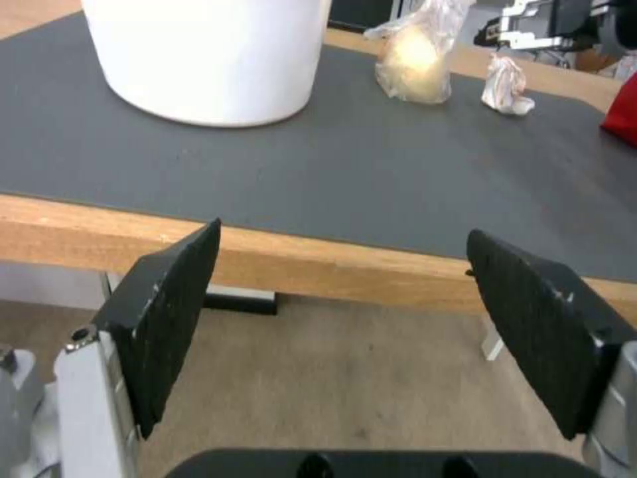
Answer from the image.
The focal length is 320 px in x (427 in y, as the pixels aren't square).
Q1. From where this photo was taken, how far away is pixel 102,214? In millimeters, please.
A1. 180 millimeters.

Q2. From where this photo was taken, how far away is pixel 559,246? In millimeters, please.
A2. 239 millimeters.

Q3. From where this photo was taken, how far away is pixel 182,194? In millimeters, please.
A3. 202 millimeters.

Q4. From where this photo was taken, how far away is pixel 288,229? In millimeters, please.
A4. 200 millimeters.

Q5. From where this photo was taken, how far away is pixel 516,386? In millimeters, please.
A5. 1123 millimeters.

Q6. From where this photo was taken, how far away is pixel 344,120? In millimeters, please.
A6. 321 millimeters.

